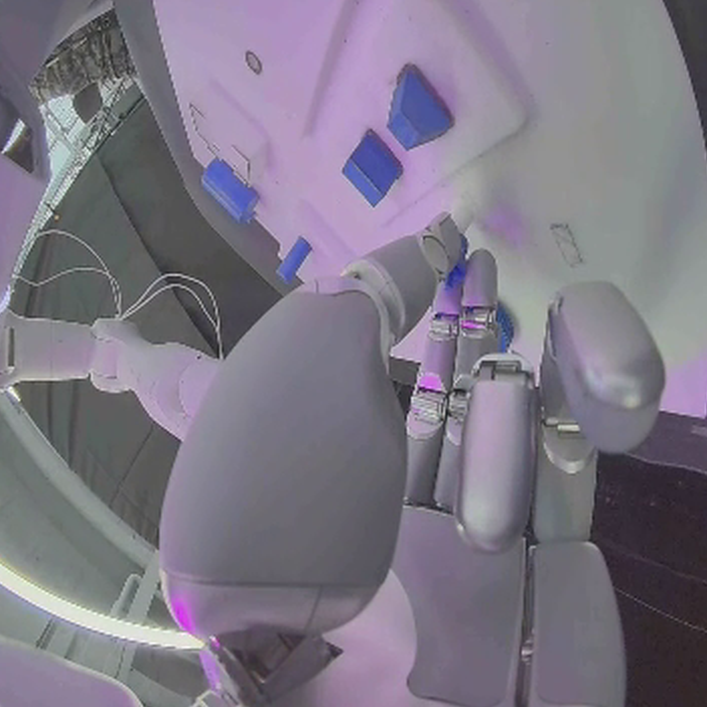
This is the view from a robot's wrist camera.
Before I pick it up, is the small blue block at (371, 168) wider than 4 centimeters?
No.
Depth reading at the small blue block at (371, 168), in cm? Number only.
11.0
